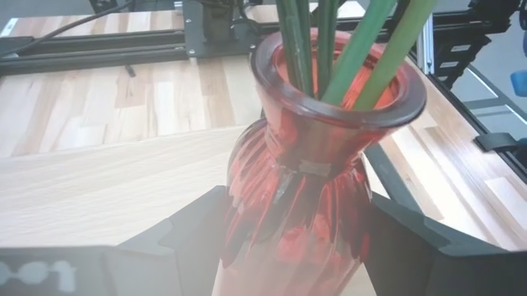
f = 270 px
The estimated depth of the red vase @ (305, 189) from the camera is 7.3cm.
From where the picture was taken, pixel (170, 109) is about 40.4cm away.
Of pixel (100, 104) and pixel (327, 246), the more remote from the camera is pixel (100, 104).
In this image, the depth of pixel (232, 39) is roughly 48.1cm.
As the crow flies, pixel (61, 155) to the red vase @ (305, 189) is 17.2cm.
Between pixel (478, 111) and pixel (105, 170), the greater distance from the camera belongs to pixel (478, 111).
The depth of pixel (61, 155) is 17.0cm.
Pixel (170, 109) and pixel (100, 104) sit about 10.9cm from each other.
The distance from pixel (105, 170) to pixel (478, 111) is 219.0cm.
